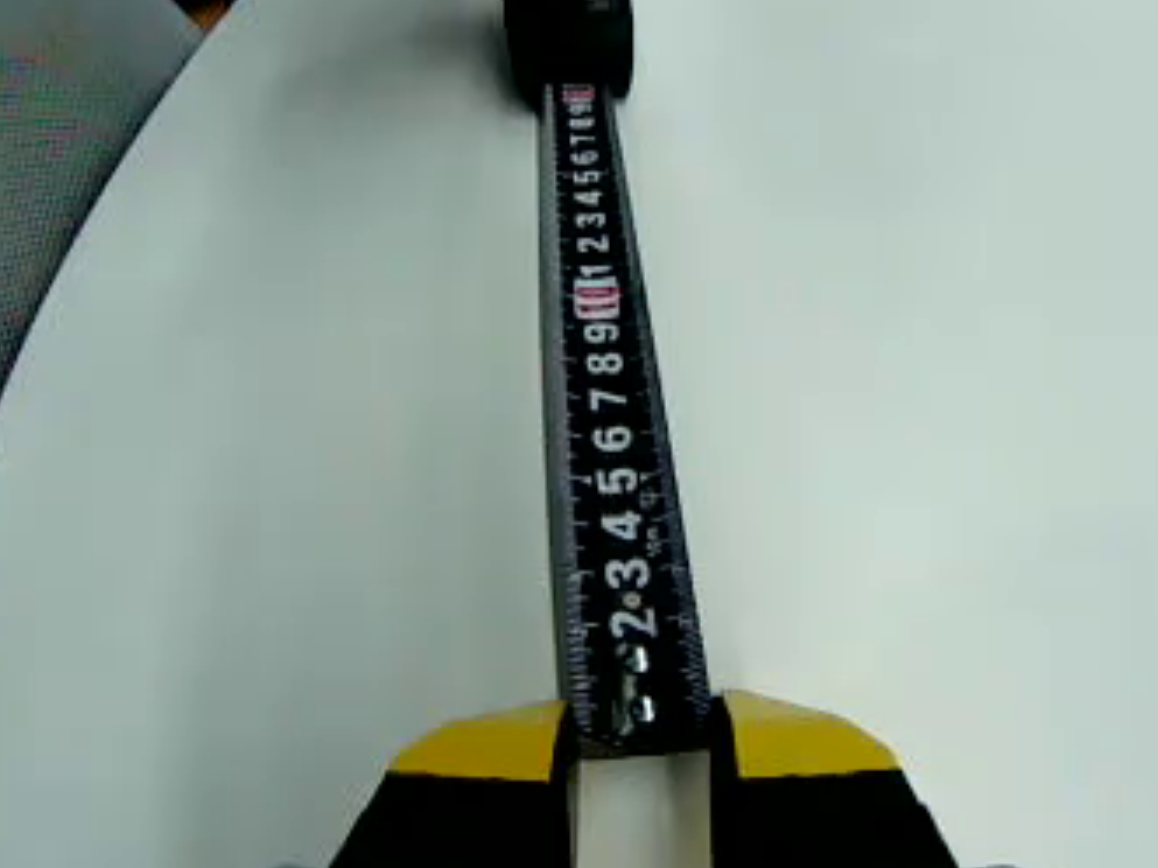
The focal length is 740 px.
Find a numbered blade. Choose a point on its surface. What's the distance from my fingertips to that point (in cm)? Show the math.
Where the fingertips would meet: at (644, 697), depth ≈ 12.5 cm
Numbered blade: at (631, 642), depth ≈ 11.9 cm
Forward = object depth − fingertip depth = 11.9 − 12.5 = -0.6 cm
Right of the fingertips ≈ -0.2 cm
Down from the fingertips ≈ -1.4 cm
Straight-line distance = √(forward² + right² + down²) = √((-0.6)² + (-0.2)² + (-1.4)²) = 1.5 cm
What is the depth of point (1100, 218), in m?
0.202
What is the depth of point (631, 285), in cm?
17.9
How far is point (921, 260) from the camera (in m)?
0.196
